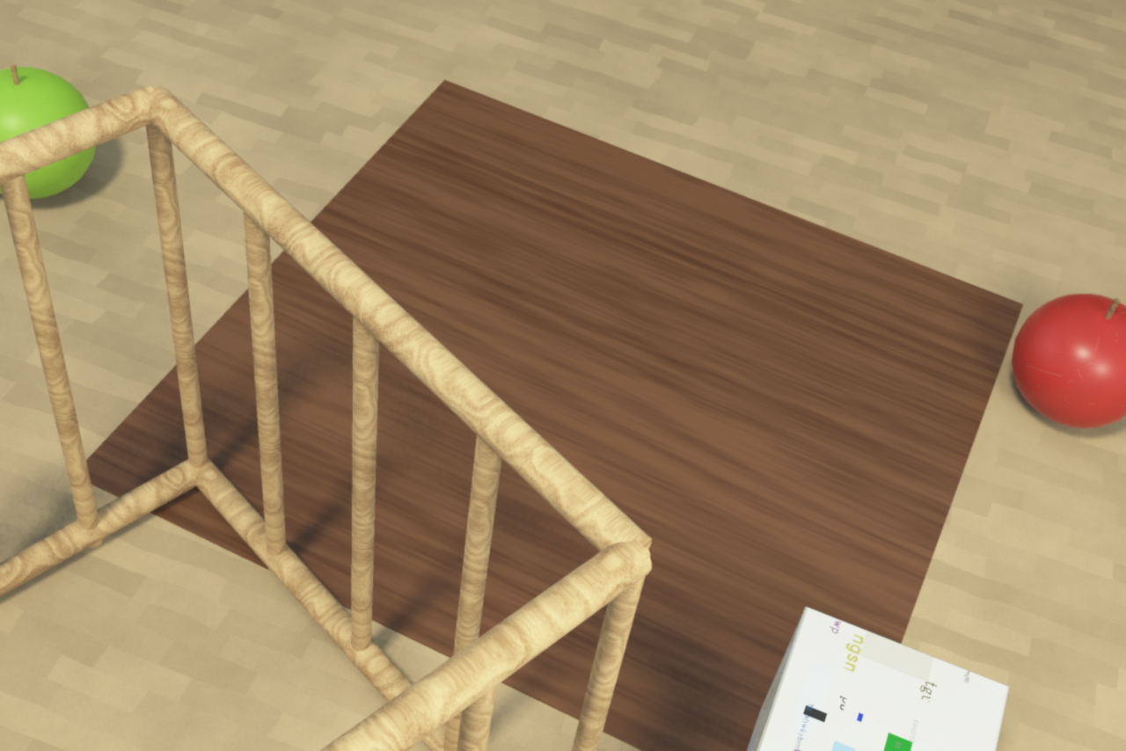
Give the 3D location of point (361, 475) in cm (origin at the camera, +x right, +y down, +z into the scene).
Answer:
(-6.1, 3.0, 43.5)

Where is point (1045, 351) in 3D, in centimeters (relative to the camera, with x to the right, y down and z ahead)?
(20.6, -1.0, 61.1)

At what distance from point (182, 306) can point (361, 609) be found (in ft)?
0.396

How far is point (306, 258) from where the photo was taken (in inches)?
15.33

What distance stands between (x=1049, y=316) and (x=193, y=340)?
35.9 centimetres

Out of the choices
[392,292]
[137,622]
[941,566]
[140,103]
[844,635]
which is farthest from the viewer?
[392,292]

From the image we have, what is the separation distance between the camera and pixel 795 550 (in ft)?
1.893

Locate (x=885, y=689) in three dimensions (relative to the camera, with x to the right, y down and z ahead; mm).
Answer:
(103, 100, 456)

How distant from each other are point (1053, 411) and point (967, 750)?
0.721 feet

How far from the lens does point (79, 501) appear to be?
519 mm

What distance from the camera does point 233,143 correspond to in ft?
2.312

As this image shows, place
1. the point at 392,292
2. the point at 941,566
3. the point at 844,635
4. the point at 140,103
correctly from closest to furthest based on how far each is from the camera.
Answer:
the point at 140,103, the point at 844,635, the point at 941,566, the point at 392,292

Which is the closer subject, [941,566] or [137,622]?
[137,622]

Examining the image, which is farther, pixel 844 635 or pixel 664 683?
pixel 664 683

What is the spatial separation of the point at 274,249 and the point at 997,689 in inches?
14.66

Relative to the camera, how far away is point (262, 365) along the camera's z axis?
1.493 feet

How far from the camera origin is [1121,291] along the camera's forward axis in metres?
0.706

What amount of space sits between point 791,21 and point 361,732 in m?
0.629

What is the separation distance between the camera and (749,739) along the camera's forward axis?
518 mm

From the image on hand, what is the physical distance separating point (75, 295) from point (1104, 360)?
442 millimetres

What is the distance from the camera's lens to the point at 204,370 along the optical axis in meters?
0.605

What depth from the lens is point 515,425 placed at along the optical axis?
35.5 cm
